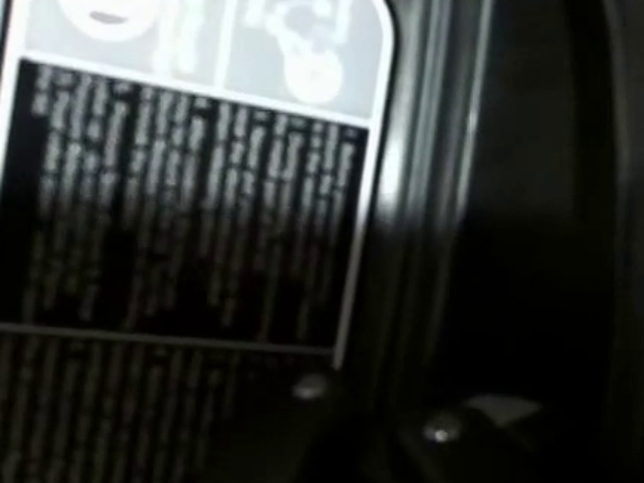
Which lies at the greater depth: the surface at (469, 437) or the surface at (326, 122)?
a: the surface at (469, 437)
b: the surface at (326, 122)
b
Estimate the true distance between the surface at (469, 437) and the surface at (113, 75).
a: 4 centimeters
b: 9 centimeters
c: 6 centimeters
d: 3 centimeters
c
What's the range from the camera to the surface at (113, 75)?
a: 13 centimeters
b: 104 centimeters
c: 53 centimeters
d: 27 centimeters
a
